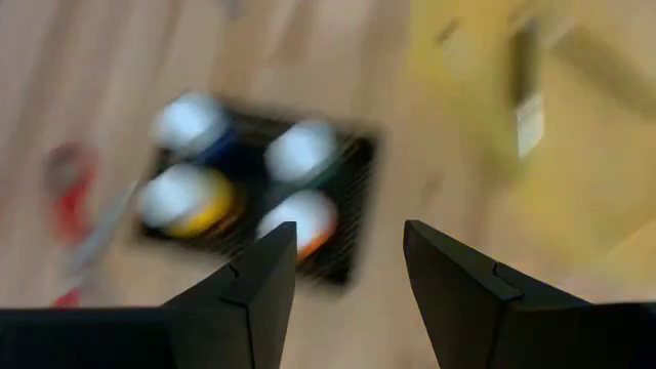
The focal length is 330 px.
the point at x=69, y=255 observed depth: 10.9 inches
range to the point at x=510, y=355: 2.4 inches
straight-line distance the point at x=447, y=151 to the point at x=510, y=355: 9.3 inches
